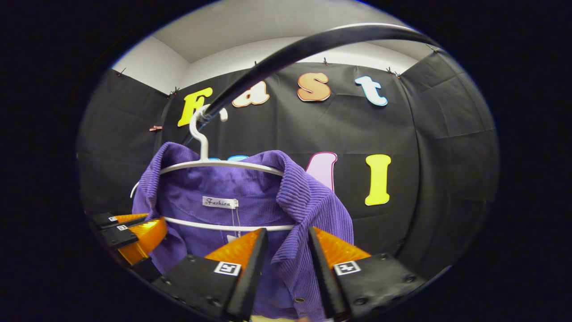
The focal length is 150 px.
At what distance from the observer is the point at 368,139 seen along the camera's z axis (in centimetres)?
63.4

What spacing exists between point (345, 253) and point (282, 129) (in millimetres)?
664

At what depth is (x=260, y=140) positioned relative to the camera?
2.248 feet

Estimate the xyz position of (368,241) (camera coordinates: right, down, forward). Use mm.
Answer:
(432, 464, 571)

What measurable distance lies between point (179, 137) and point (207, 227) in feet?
3.018

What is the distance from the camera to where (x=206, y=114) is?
0.157 meters

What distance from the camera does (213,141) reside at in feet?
2.337

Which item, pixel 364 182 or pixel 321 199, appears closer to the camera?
pixel 321 199

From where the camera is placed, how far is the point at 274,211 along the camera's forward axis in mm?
175

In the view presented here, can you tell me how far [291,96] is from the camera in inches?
27.89

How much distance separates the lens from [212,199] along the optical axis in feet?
0.578

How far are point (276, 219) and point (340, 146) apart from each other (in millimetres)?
569

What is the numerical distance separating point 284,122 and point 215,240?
64.6cm

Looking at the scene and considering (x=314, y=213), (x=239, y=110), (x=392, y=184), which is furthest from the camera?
(x=239, y=110)

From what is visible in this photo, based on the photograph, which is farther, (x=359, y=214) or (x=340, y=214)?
(x=359, y=214)

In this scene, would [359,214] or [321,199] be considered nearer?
[321,199]

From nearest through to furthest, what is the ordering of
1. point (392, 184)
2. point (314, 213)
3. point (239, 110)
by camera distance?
point (314, 213) → point (392, 184) → point (239, 110)

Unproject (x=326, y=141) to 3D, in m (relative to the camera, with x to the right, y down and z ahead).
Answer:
(0.184, -0.124, 0.653)

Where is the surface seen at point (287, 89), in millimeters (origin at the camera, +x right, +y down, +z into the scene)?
(0, -487, 718)

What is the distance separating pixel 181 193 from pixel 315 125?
64.3 centimetres

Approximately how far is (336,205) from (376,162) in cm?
59.3

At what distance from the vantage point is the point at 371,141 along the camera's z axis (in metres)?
0.632

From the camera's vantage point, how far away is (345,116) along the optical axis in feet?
2.181
